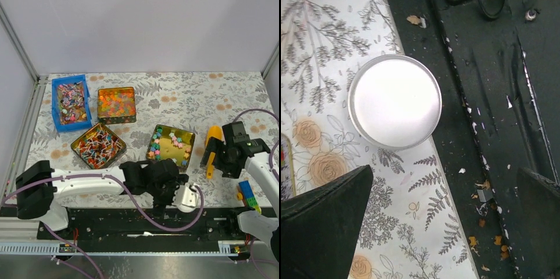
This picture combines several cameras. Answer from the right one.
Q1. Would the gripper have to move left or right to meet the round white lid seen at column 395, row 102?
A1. left

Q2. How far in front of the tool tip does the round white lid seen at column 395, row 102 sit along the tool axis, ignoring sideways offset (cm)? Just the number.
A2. 9.7

